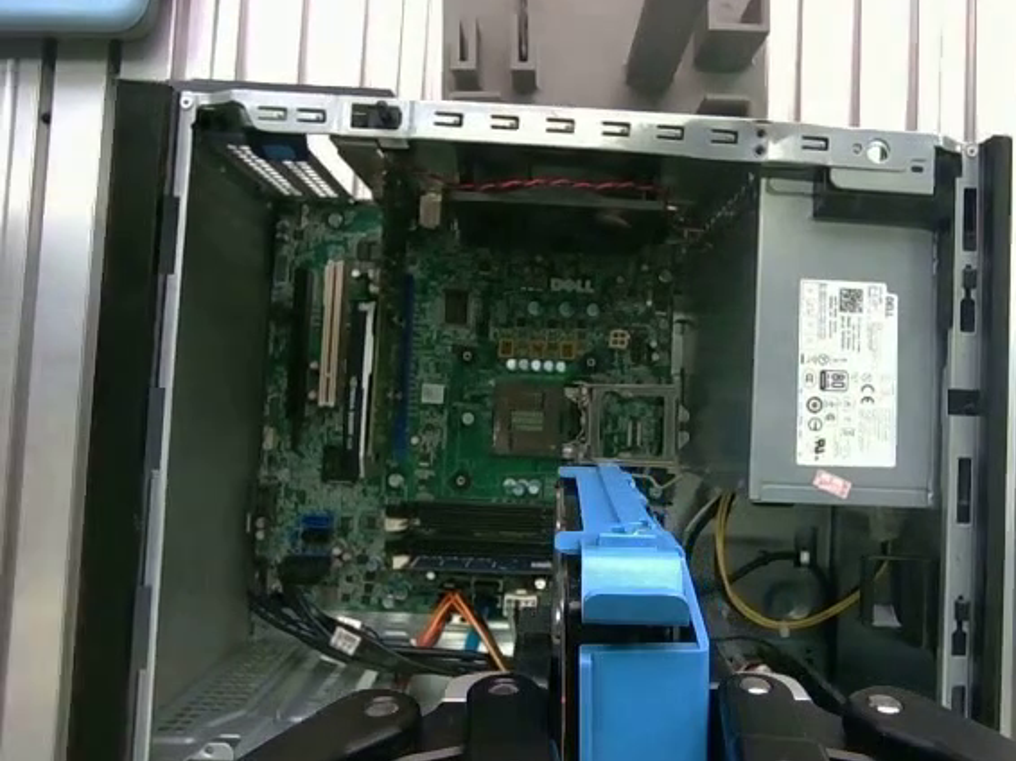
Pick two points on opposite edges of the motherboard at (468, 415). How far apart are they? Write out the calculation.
True size ≈ 24.4 cm
Edge pixels: (266, 399), (678, 433)
Apparent size = √((678 − 266)² + (433 − 399)²) = 413 px
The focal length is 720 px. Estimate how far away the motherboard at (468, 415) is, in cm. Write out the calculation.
Depth = focal length × true size ÷ apparent size = 720 × 24.4 ÷ 413 = 42.5 cm
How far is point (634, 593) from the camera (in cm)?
11.8
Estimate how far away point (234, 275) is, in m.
0.371
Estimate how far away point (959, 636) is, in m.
0.285
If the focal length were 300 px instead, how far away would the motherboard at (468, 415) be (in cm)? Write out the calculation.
Depth = focal length × true size ÷ apparent size = 300 × 24.4 ÷ 413 = 17.7 cm
